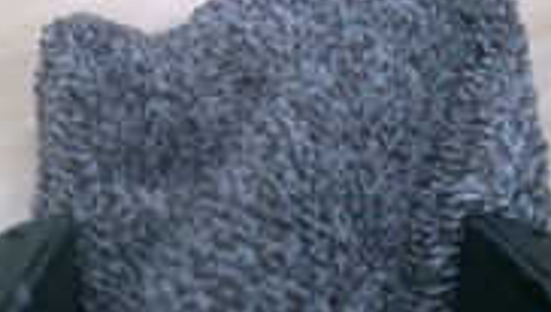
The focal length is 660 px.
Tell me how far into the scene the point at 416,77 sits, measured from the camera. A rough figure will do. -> I'd estimate 12 centimetres.
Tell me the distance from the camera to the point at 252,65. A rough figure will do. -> 12 centimetres, roughly.
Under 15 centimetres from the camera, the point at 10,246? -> Yes.
